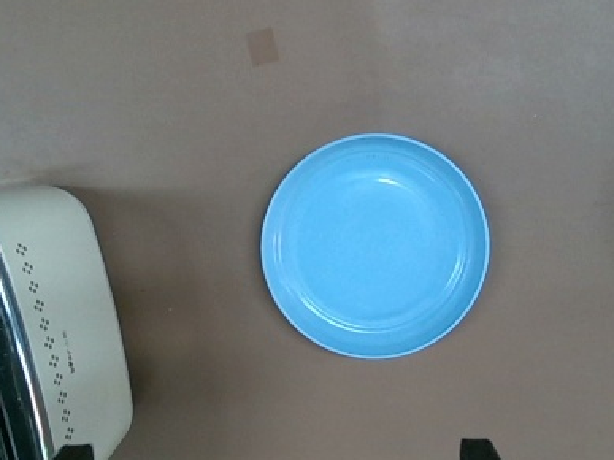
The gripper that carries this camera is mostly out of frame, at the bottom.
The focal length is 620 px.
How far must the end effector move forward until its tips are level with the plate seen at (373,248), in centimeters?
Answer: about 39.0 cm
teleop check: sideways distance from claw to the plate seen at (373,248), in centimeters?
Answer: right: 5.7 cm
